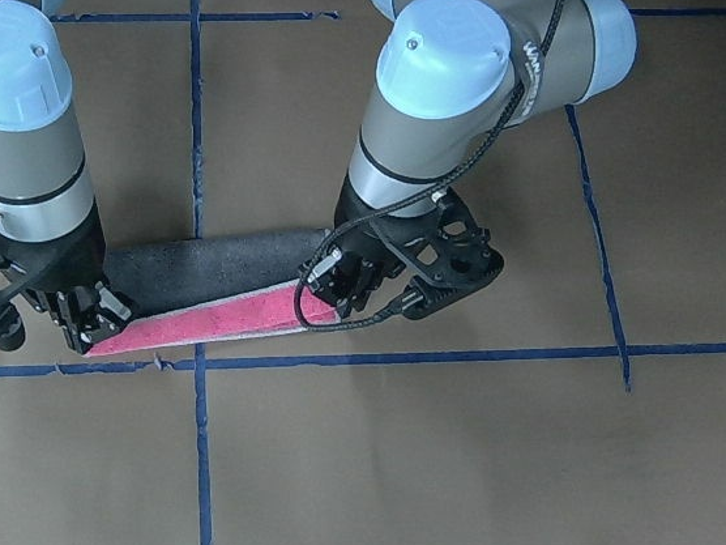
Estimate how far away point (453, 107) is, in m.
0.56
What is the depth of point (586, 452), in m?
0.82
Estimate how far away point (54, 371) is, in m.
0.82
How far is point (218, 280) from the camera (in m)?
0.86
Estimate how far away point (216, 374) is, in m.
0.83
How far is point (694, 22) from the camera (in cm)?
102.1
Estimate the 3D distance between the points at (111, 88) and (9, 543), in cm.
46.7
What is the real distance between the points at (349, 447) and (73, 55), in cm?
50.7
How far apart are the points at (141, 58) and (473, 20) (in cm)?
48.7
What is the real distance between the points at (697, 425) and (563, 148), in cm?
30.6
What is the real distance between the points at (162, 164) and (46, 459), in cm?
31.4
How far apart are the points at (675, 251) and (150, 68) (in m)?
0.57
